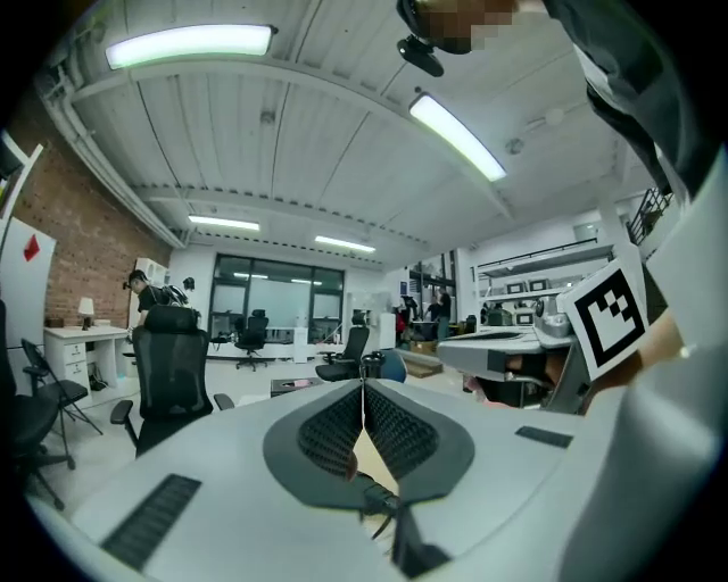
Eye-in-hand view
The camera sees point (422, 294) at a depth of 6.31 m.
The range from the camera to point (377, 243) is 4.02 m.
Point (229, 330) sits 3.57 m from the camera.
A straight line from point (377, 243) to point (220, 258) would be 4.04 m long.
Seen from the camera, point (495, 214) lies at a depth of 2.45 m.
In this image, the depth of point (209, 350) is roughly 3.09 m.
